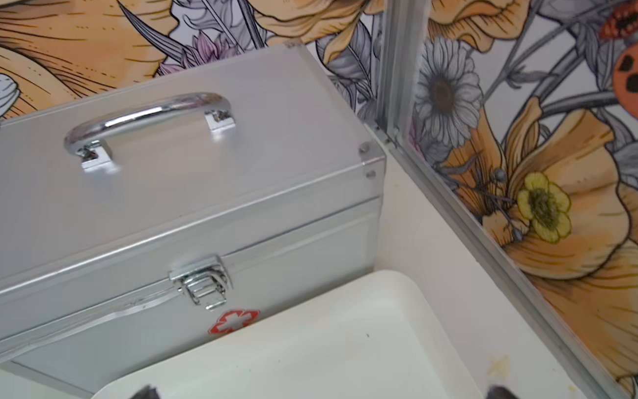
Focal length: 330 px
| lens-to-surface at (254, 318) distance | 271 mm |
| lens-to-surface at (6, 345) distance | 181 mm |
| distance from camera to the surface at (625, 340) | 281 mm |
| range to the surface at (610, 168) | 253 mm |
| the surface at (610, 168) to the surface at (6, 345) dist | 415 mm |
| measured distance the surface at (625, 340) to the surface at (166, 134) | 403 mm |
